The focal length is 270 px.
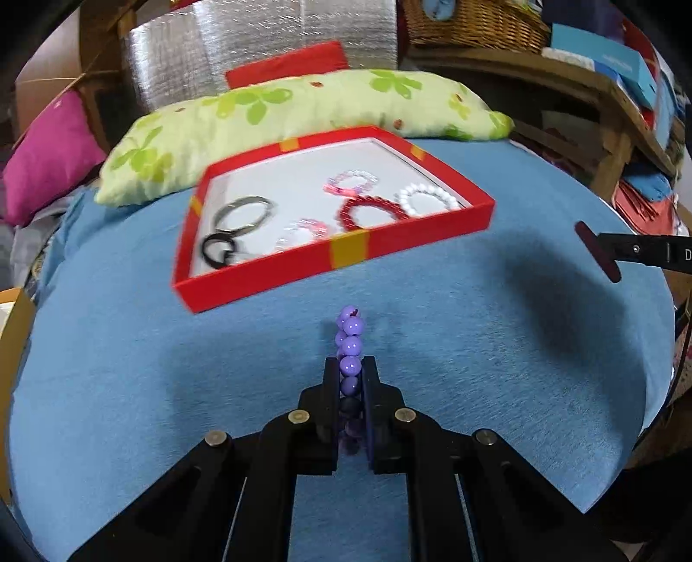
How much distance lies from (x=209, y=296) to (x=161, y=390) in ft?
0.245

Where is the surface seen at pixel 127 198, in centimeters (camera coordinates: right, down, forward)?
(-36.1, -16.3, 30.5)

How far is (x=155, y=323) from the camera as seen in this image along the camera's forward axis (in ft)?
0.570

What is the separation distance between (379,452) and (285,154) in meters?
0.395

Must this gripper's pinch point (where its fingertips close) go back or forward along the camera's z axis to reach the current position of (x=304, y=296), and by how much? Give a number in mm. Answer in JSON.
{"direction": "forward", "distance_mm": 48}

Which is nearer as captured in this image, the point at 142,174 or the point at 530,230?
the point at 530,230

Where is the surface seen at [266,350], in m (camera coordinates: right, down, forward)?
(-0.048, 0.032, 0.154)

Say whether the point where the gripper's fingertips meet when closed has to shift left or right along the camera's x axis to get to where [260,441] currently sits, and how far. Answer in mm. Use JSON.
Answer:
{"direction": "left", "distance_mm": 23}

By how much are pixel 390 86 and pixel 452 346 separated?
417 millimetres

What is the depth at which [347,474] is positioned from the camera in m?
0.108

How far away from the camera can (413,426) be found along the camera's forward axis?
0.071m

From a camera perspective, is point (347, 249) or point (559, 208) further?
point (559, 208)

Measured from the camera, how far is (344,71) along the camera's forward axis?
34.4 cm

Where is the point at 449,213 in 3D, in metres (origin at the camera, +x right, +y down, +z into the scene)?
(0.079, -0.064, 0.186)

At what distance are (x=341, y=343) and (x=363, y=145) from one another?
0.345 metres

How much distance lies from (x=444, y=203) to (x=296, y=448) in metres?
0.247

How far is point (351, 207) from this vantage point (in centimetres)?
23.6

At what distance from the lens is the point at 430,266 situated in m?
0.189

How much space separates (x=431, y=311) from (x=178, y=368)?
0.171 m

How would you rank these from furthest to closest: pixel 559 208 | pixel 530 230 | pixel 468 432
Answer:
pixel 559 208 → pixel 530 230 → pixel 468 432

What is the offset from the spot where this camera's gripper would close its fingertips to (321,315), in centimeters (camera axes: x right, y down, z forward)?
(-1.5, -2.3, 3.7)

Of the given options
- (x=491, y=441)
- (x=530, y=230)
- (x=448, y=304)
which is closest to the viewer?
(x=491, y=441)

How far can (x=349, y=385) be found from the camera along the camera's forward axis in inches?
4.32

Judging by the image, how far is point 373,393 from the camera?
3.57 inches

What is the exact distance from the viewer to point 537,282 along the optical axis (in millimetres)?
172

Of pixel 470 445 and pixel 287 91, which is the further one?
pixel 287 91

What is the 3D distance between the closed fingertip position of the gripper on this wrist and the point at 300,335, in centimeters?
4.1
